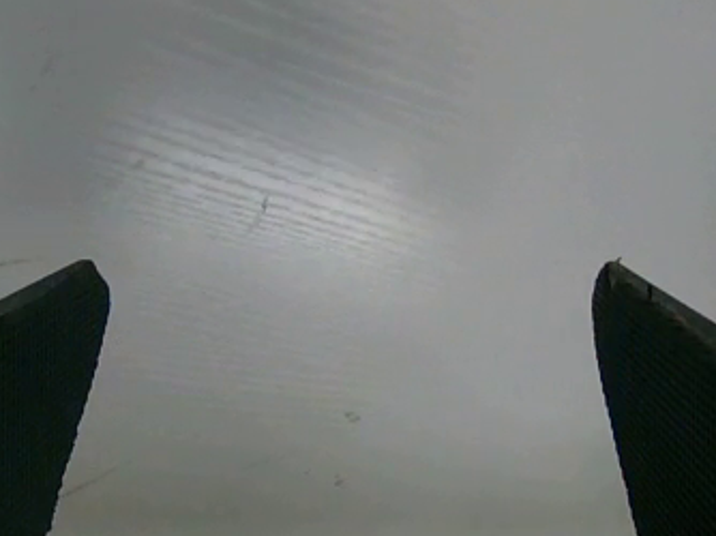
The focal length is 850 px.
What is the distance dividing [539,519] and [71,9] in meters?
0.386

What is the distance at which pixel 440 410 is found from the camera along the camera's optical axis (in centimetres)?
38.7

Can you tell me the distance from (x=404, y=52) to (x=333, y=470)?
0.642 ft

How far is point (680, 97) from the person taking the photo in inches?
13.05

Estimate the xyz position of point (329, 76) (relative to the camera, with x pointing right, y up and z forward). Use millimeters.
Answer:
(-9, 60, 260)

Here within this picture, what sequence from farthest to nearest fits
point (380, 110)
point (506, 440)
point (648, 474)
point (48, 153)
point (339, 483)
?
point (506, 440), point (339, 483), point (380, 110), point (48, 153), point (648, 474)

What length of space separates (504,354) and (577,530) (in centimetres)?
18.9

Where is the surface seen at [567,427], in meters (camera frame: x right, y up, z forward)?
(0.108, -0.081, 0.442)

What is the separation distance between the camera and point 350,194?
0.291 meters

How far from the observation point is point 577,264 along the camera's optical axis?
36.7 centimetres

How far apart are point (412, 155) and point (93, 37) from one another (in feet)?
0.383

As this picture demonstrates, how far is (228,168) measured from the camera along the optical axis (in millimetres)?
264

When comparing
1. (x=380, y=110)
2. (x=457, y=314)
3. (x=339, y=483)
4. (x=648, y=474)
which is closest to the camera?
(x=648, y=474)

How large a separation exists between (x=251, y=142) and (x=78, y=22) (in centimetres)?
6.5

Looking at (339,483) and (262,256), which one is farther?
(339,483)

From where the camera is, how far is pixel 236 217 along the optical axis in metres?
0.277

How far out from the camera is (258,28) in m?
0.240

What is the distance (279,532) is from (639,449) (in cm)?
29.3

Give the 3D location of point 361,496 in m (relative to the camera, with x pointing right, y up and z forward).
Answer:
(0.002, -0.104, 0.400)

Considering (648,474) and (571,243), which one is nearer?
(648,474)

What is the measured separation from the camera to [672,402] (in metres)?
0.108

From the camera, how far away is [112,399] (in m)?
0.302

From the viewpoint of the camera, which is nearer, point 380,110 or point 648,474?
point 648,474
